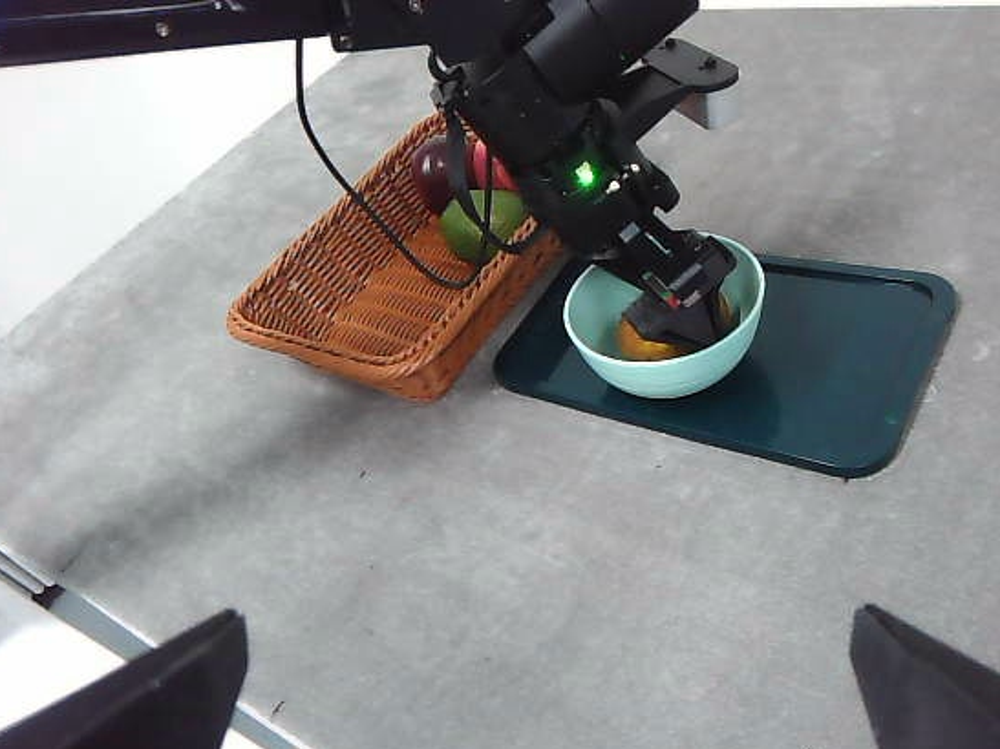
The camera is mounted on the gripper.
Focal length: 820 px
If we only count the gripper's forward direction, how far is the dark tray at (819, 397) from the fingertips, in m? 0.35
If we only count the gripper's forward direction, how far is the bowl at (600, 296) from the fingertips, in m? 0.42
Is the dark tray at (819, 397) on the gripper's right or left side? right
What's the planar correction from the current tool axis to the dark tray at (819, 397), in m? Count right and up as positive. (0.16, -0.08)
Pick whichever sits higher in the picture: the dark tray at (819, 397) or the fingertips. the dark tray at (819, 397)
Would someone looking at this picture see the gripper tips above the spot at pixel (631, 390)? no
